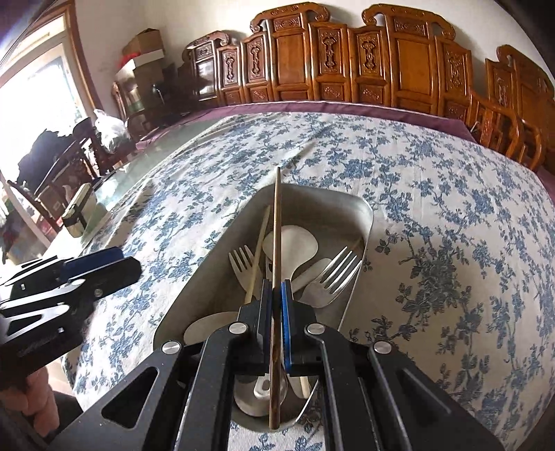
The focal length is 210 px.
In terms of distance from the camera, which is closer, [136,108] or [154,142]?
[154,142]

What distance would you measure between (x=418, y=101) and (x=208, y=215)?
1158mm

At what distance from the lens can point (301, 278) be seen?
0.637ft

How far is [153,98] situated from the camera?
4.136 feet

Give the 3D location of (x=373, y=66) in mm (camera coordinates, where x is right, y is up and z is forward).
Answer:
(510, 878, 772)

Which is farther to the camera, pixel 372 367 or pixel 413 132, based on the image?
pixel 413 132

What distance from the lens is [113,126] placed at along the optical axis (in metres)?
1.22

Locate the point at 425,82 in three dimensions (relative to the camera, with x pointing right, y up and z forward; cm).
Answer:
(76.1, 77.2, 67.4)

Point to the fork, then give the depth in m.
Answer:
(333, 277), 0.179 m

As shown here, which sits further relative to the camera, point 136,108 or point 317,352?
point 136,108

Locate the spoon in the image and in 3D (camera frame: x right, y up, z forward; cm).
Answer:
(295, 243), at (1.7, -0.8, 19.5)

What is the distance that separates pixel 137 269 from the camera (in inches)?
4.73

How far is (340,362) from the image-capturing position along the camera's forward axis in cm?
6.1

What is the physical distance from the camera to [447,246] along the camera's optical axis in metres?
0.19

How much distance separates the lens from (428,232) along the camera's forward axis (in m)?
0.21

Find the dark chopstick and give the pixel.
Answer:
(275, 226)

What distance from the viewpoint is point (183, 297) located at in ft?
0.52

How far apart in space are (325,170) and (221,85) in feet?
4.71

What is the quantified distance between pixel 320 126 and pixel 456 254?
0.41 metres

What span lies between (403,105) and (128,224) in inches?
49.16
